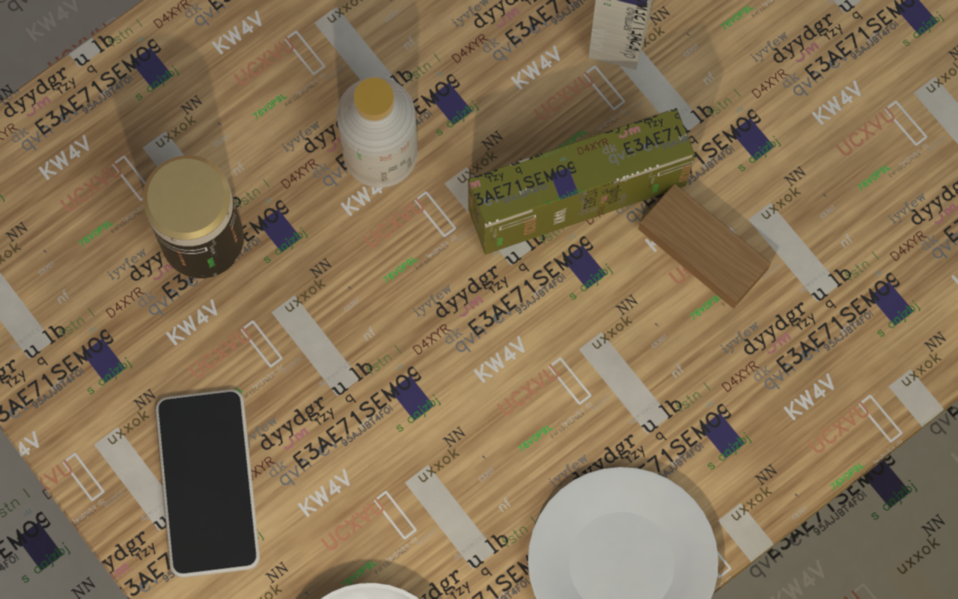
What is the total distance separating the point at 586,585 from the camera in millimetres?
1966

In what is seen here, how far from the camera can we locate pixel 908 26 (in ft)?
6.833

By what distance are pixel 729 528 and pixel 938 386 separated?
0.658 ft

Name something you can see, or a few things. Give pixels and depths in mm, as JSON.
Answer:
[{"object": "bottle", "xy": [378, 132], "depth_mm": 1943}, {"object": "phone", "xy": [207, 483], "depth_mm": 1981}]

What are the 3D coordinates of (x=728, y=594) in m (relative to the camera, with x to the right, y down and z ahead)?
(0.274, 0.324, 2.819)

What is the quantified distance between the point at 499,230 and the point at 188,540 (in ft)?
1.106

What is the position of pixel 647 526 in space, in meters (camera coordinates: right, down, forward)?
(0.129, 0.175, 1.977)

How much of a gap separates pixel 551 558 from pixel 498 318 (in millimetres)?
197

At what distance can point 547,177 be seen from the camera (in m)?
1.961

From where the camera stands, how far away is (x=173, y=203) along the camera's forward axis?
75.51 inches

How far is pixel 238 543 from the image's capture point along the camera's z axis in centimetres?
196.9

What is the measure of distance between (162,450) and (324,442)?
0.126 meters

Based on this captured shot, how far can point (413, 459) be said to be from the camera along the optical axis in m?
1.994

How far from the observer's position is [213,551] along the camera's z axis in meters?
1.968

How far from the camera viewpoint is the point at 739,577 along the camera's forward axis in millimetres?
2823
